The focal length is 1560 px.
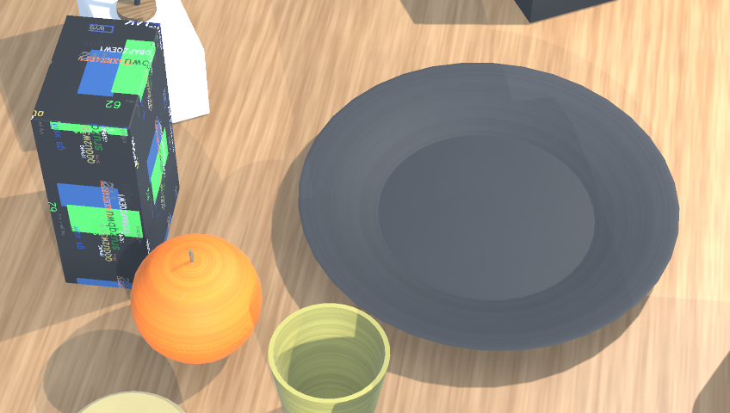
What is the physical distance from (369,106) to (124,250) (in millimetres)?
224

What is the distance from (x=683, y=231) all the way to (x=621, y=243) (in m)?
0.052

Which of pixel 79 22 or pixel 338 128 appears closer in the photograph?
pixel 79 22

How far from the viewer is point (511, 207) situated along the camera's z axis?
1098 mm

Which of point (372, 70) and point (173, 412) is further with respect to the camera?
point (372, 70)

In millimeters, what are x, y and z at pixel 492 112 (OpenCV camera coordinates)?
(94, -70, 1151)

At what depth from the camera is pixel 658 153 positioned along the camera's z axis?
1107 mm

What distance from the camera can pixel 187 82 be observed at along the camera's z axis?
112.5 centimetres

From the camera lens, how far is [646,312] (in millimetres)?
1045

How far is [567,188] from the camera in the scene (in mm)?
1111

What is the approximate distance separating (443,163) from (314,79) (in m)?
0.130

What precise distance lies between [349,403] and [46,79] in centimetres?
27.2

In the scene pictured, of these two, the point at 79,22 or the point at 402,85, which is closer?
the point at 79,22

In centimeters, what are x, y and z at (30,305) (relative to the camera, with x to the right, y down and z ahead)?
(-22.3, 6.6, 104.2)

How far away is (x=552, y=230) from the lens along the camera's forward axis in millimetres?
1085

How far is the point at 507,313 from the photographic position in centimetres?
103.2

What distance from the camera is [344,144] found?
1.118 meters
